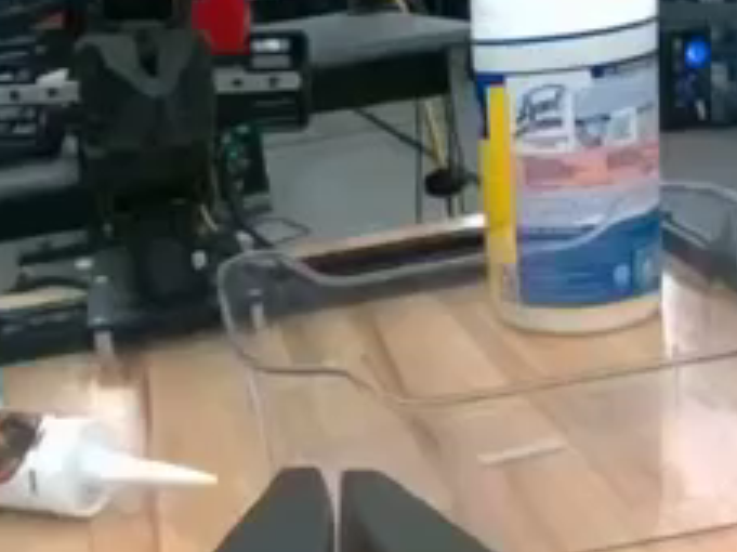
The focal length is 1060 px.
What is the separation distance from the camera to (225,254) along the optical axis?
0.797 metres

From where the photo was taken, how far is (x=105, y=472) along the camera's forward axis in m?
0.493

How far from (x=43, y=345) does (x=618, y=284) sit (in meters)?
0.393

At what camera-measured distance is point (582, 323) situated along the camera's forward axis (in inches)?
26.18

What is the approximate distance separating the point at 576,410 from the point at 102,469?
0.221 m

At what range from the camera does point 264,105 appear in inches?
24.31

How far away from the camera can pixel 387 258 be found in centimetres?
83.0

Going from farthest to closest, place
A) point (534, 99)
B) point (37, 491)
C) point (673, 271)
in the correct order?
point (673, 271)
point (534, 99)
point (37, 491)

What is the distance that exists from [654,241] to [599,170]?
0.229ft

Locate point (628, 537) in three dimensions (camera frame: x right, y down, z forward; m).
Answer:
(0.106, 0.109, 0.447)

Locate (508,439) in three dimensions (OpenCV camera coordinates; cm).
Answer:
(5.6, 6.8, 44.3)

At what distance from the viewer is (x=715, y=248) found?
2.398 feet

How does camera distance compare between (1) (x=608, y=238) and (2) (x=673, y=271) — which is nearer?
(1) (x=608, y=238)

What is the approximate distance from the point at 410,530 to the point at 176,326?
0.663 metres

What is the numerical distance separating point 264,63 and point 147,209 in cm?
18.5

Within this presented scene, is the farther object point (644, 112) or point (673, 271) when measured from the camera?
point (673, 271)

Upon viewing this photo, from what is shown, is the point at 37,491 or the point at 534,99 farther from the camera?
the point at 534,99

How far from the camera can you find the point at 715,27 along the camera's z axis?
17.335ft

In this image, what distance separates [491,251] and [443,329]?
6.0 cm

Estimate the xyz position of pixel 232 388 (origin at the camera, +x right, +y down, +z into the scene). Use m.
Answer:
(-0.085, 0.069, 0.644)

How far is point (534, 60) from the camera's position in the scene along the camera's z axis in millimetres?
622

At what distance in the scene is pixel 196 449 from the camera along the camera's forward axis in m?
0.569

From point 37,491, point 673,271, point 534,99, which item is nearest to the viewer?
point 37,491
